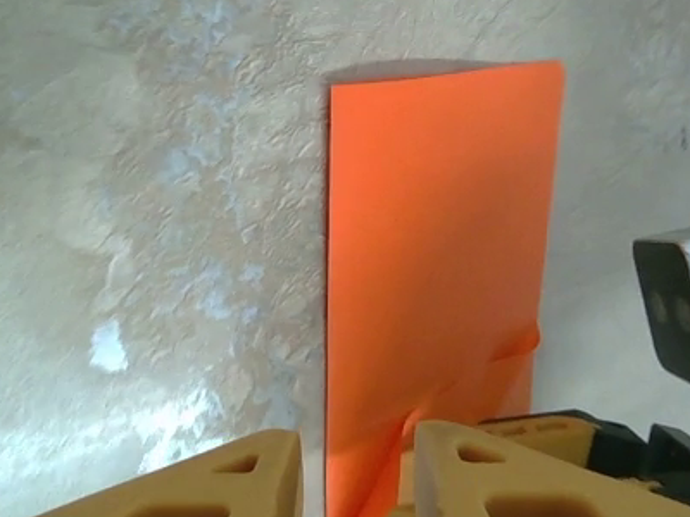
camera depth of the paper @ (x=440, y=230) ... 20 centimeters
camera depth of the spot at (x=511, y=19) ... 19 centimeters
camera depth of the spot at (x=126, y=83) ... 12 centimeters
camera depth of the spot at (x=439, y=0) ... 17 centimeters
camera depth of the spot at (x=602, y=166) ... 25 centimeters
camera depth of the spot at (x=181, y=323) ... 15 centimeters
